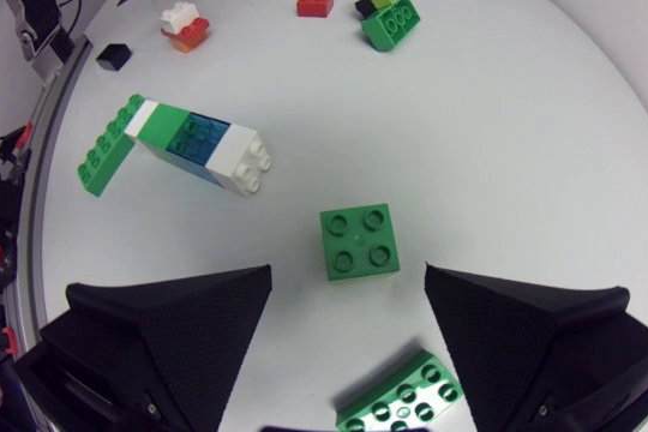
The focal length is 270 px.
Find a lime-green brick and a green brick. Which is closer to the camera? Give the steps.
Lime-green brick: at (166, 120), depth ≈ 14.9 cm
Green brick: at (358, 233), depth ≈ 11.9 cm
Depths: 11.9 < 14.9
Closer to the camera: green brick
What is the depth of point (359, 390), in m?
0.126
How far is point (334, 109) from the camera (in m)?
0.189
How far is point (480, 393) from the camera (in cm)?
6.0
